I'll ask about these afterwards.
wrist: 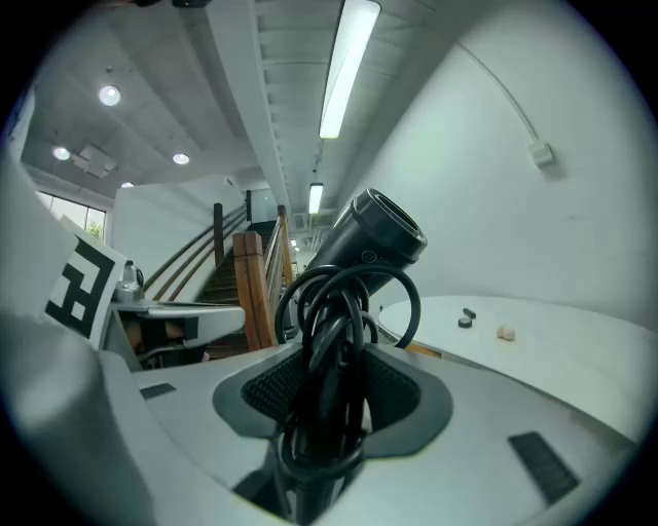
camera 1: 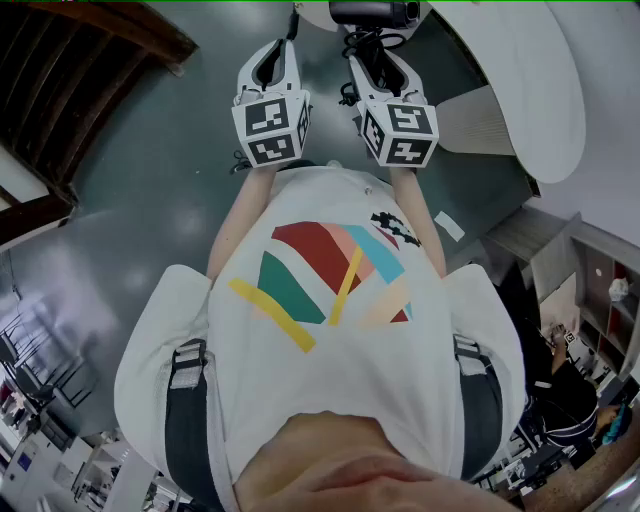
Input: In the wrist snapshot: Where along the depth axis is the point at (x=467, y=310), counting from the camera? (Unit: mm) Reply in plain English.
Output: The estimated depth of the point at (x=467, y=310) from the camera is 473 mm.
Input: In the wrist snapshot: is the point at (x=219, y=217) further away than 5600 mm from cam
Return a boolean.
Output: false
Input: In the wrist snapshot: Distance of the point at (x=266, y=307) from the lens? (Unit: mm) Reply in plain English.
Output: From where the picture was taken, the point at (x=266, y=307) is about 943 mm away.
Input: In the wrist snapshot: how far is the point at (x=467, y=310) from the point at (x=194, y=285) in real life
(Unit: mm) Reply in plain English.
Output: The distance from the point at (x=194, y=285) to the point at (x=467, y=310) is 3137 mm.
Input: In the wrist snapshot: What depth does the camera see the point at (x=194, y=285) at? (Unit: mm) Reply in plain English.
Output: The distance from the camera to the point at (x=194, y=285) is 2046 mm.
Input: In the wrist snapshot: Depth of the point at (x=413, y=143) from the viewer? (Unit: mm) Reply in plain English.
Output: From where the picture was taken, the point at (x=413, y=143) is about 953 mm away.
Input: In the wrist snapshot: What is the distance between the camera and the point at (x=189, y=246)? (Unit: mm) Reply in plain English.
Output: The camera is separated from the point at (x=189, y=246) by 2002 mm.
